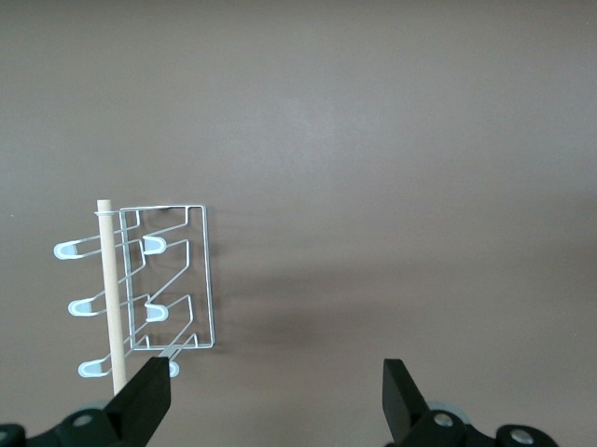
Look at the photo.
1. How far is the point at [207, 79] from where the picture was taken?
54.0 cm
2. distance from camera to the point at [73, 110]?
54.7 cm
3. Estimate the distance between the camera and the point at [531, 374].
57.9 cm
4. What's the 3D distance the point at [327, 171] to the point at [331, 167]?
0.9 cm
